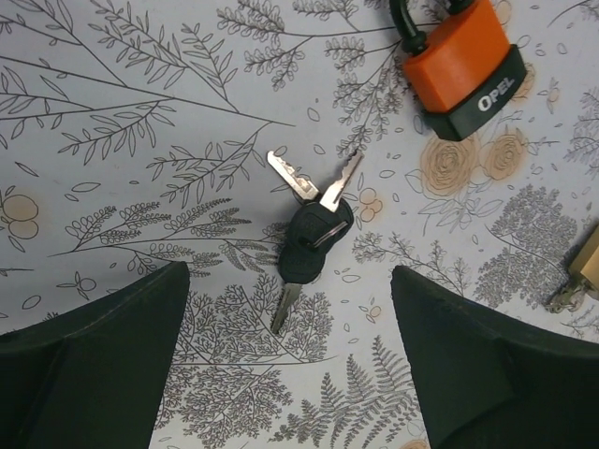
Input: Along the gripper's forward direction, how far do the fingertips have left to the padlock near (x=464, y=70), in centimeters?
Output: Something like 6.4 centimeters.
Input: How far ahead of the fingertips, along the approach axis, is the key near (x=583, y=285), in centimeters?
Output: 6.2 centimeters forward.
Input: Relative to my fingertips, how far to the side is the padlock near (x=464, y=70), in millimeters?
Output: From here, 72 millimeters right.
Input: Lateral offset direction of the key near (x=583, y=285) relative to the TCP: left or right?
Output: From what I can see, right.
